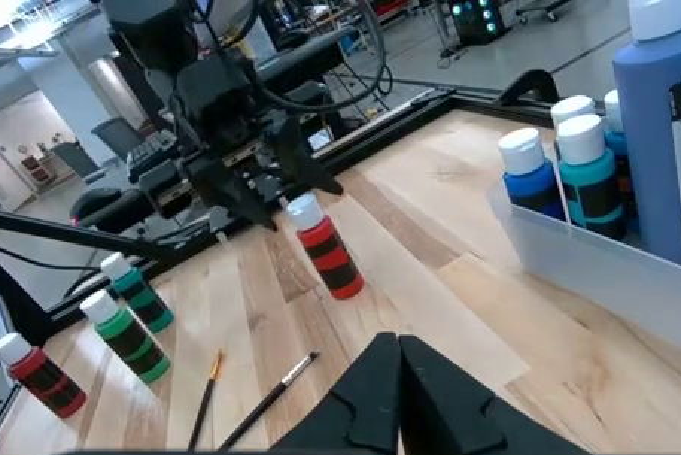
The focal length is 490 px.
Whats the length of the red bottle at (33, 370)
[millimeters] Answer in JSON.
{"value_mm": 101}

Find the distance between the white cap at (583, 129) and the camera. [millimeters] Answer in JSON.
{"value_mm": 295}

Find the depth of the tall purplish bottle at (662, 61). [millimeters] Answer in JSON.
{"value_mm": 243}

